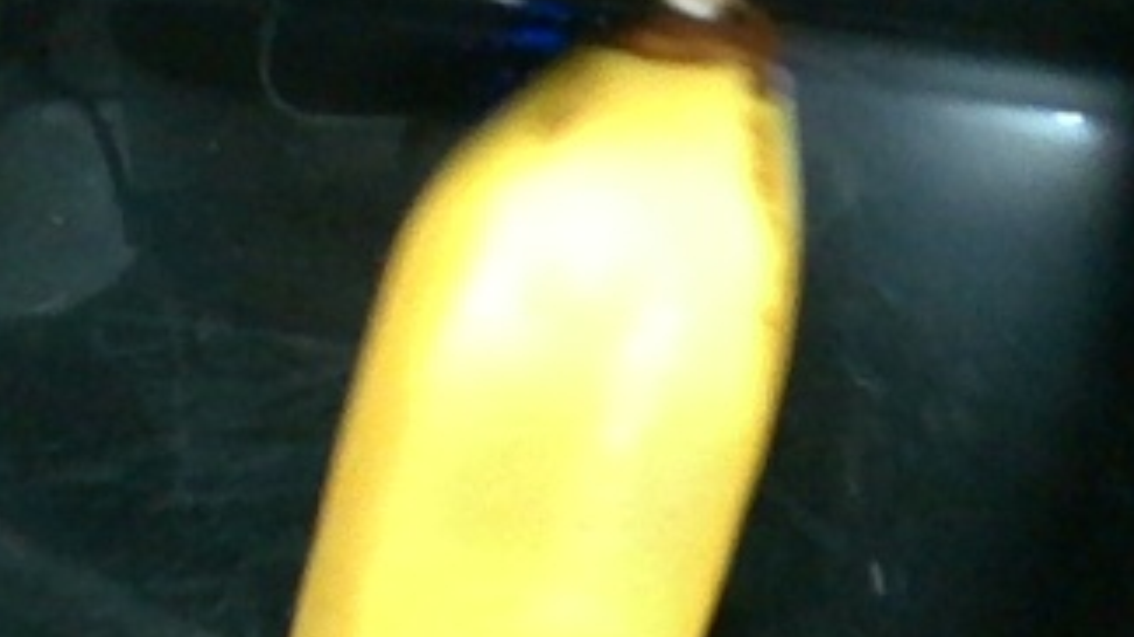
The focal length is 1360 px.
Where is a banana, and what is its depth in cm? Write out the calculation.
Pixel: (579, 341)
Opposite edges: (317, 532), (703, 633)
Apparent span = sqrt((703 - 317)**2 + (633 - 532)**2) = 399 px
Real span ~ 3.7 cm
Depth = focal length * real span / apparent span = 1360 * 3.7 / 399 = 12.6 cm
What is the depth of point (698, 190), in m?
0.12
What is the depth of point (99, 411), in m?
0.17
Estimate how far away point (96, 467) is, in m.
0.17
